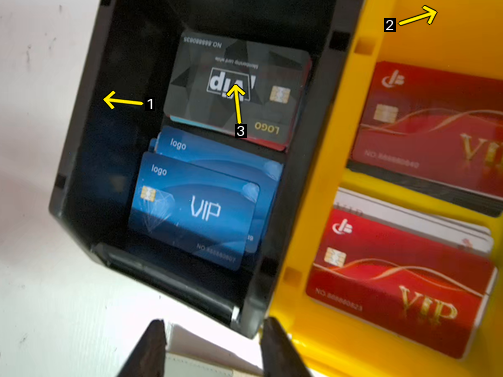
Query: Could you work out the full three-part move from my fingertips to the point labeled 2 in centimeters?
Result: right: 9.0; up: 9.1; forward: 6.5
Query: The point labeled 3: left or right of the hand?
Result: right
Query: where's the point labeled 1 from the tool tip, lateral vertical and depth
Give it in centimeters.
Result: left: 5.6; up: 5.4; forward: 9.1
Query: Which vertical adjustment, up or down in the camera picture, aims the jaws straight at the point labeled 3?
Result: up
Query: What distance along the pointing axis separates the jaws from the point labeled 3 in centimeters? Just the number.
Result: 12.3
